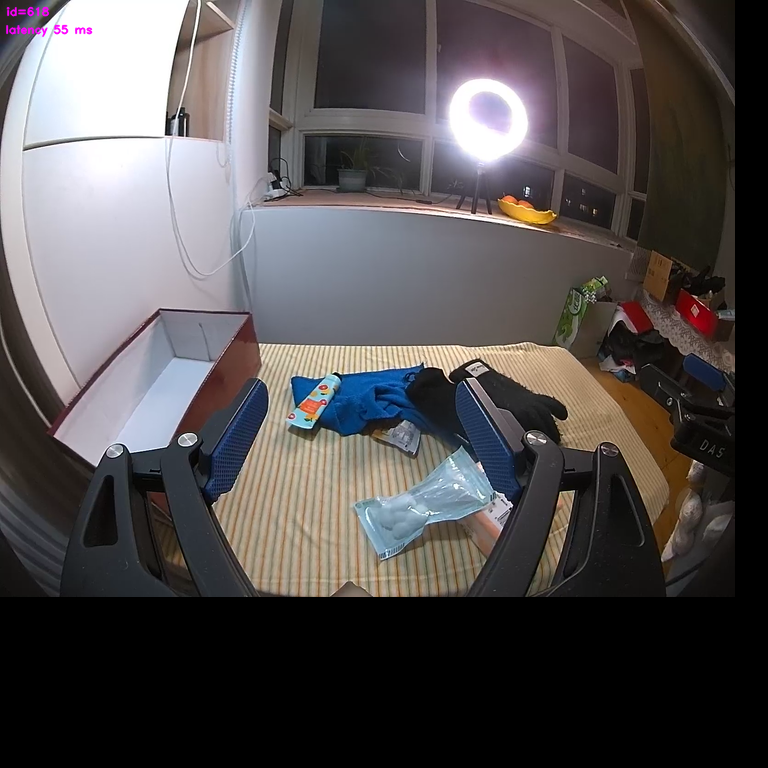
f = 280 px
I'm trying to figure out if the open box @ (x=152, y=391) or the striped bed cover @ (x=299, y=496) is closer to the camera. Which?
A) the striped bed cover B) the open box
A
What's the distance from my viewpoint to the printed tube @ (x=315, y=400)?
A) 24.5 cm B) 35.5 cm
B
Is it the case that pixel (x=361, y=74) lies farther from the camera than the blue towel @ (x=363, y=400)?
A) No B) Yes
B
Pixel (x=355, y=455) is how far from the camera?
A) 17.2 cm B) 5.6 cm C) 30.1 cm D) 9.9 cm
C
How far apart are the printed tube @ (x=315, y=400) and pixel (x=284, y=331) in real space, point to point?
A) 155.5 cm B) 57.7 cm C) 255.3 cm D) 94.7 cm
B
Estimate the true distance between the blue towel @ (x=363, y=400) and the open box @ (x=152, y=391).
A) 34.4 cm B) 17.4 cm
A
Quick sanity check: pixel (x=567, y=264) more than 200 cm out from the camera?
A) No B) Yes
A
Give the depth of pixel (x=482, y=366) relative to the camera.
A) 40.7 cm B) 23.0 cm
A
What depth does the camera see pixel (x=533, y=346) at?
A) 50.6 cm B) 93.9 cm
A
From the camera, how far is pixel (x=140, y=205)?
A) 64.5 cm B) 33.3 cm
B
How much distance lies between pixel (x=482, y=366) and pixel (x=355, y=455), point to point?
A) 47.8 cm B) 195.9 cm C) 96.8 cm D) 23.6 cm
D
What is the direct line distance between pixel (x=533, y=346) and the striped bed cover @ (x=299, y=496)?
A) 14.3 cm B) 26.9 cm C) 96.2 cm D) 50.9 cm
D
